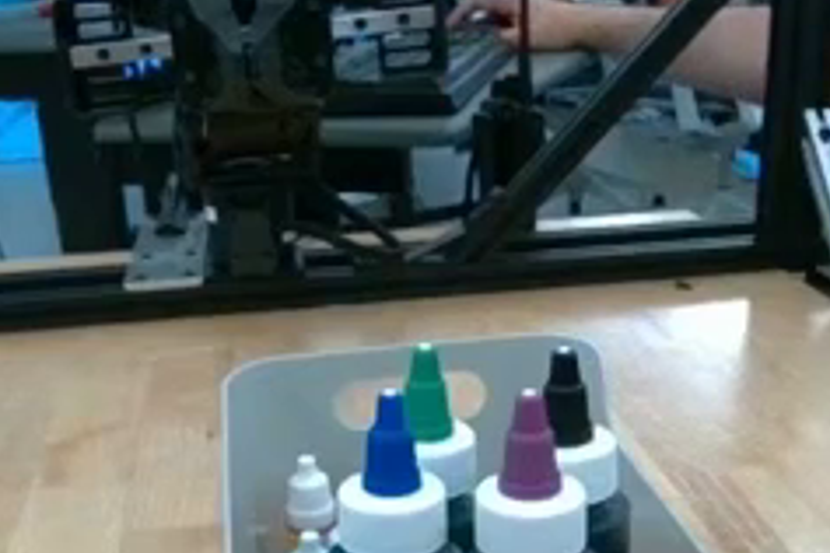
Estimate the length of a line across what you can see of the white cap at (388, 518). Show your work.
Actual size ≈ 2.5 cm
Opposite edges: (341, 518), (446, 518)
Size in the image = 446 - 341 = 105 px
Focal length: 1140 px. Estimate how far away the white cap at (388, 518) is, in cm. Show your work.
Depth = focal length · actual size / size in the image = 1140 · 2.5 / 105 = 27.1 cm
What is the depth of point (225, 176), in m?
0.720
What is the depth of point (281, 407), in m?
0.415
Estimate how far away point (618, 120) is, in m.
0.741
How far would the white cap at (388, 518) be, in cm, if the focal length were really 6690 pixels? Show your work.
Depth = focal length · actual size / size in the image = 6690 · 2.5 / 105 = 159.3 cm
